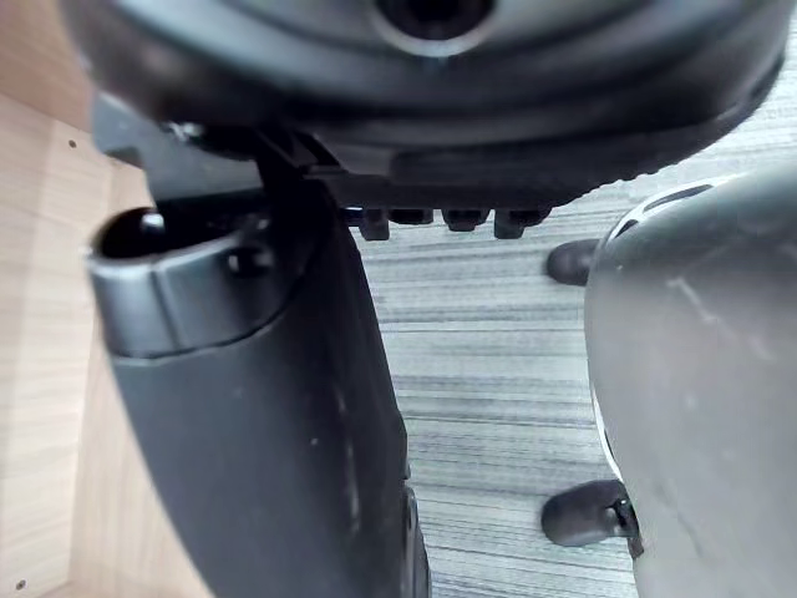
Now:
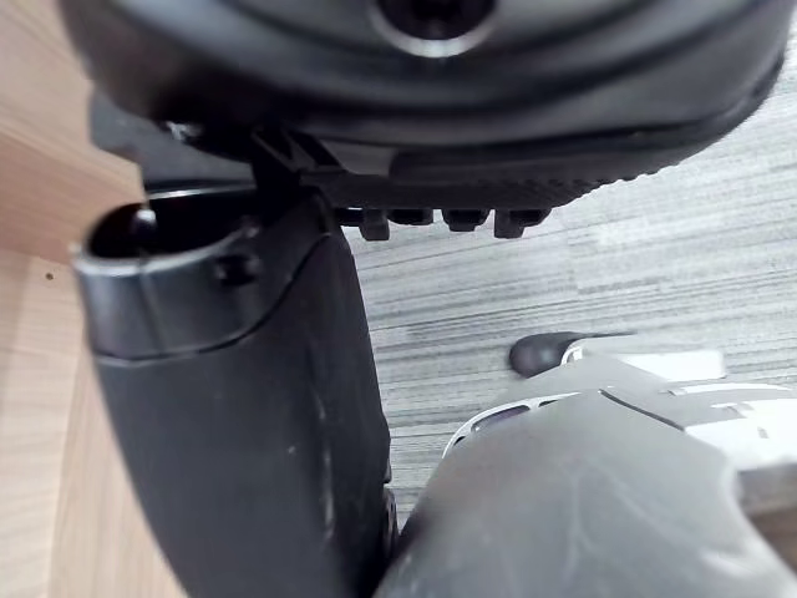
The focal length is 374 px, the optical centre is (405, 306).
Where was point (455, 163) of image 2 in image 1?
on the gripper
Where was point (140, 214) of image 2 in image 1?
on the gripper
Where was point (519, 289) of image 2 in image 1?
hidden
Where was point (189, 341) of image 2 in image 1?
moved
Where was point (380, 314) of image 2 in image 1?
hidden
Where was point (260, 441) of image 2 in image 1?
moved
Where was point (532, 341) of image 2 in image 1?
[575, 246]
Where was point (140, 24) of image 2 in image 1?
on the gripper
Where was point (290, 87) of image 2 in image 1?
on the gripper
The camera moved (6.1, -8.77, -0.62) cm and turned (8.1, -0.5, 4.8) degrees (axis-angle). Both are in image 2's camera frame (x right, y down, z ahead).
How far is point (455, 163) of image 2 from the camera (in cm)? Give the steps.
Same point in image 1: it moves with the camera, so can't triangulate
Depth ≈ 6.0 cm
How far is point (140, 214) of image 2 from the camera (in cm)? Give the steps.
Same point in image 1: it moves with the camera, so can't triangulate
Depth ≈ 5.7 cm
